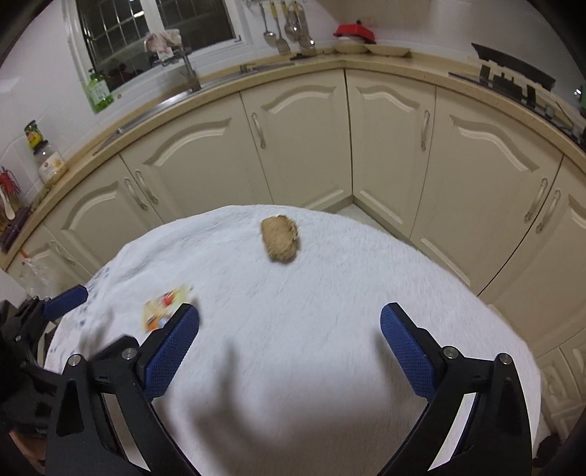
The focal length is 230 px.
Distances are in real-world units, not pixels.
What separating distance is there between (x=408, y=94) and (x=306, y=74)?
35.2 centimetres

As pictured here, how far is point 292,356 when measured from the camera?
0.136 meters

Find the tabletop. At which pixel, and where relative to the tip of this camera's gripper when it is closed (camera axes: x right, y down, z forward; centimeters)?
(329, 292), offset (3.0, 0.2, 3.2)

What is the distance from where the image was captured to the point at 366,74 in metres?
0.591

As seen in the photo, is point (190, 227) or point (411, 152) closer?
point (190, 227)

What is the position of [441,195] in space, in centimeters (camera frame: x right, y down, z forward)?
(51.1, -14.7, 61.3)

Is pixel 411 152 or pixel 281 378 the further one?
pixel 411 152

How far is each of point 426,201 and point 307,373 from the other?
78.1 centimetres

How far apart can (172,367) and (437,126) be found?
0.743m

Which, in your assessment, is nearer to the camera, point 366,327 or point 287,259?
point 366,327

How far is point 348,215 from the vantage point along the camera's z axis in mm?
1146

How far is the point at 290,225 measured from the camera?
188 millimetres

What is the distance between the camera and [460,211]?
1.848 ft

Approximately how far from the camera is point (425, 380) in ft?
0.201

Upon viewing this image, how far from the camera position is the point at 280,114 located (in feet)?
2.268

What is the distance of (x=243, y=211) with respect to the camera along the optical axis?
236 mm

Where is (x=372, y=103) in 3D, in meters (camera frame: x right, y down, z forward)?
(0.303, -0.491, 0.661)

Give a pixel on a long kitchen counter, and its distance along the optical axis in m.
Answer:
[385, 63], 0.498 m

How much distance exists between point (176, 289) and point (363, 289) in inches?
6.40
